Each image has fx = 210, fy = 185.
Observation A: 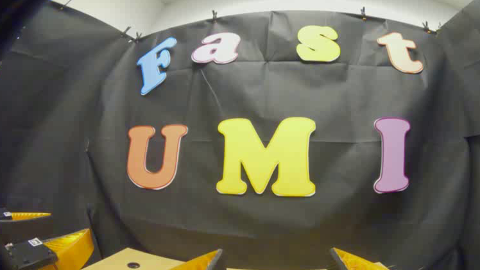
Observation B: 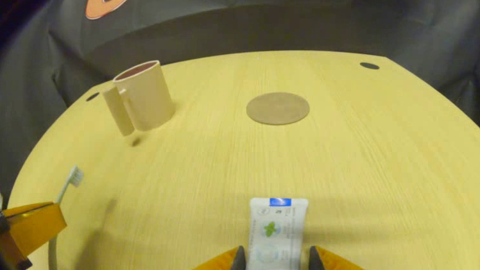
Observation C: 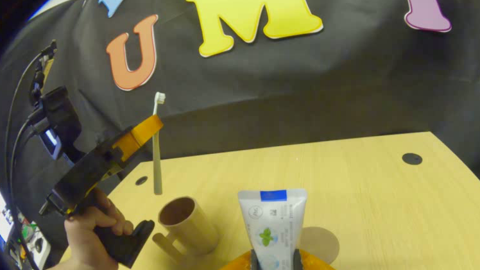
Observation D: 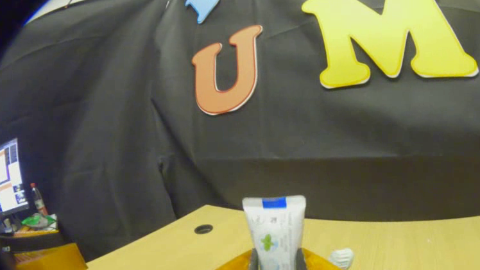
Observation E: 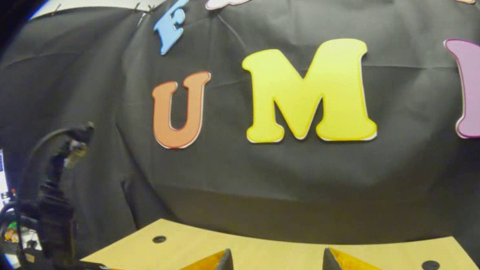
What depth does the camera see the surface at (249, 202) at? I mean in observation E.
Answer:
Approximately 24.3 inches
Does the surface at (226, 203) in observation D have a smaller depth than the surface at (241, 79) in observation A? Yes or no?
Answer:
Yes
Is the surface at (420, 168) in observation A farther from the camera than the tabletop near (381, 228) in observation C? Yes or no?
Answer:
Yes
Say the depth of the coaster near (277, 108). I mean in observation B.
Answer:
Approximately 12.2 inches
